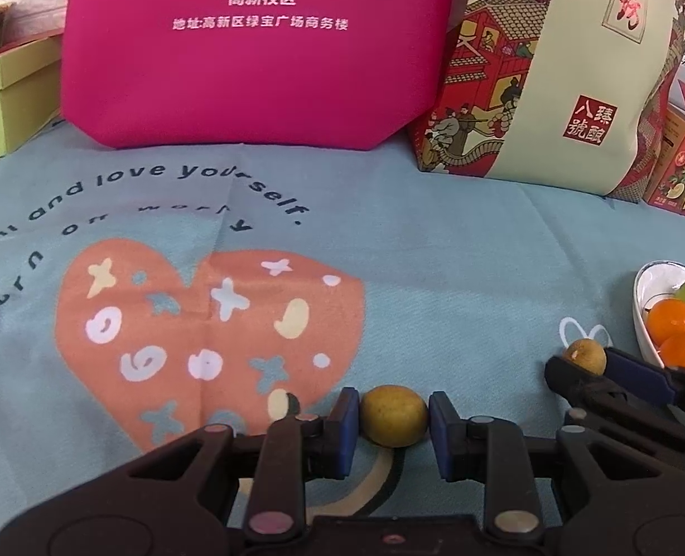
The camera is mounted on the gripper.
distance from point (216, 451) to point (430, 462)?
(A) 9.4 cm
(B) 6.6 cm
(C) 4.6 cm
(A) 9.4 cm
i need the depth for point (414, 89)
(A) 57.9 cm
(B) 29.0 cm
(B) 29.0 cm
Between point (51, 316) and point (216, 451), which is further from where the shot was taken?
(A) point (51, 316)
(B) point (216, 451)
(A) point (51, 316)
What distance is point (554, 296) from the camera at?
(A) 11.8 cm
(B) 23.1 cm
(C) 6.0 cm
(B) 23.1 cm
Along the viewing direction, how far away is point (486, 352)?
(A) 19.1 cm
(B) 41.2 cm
(A) 19.1 cm
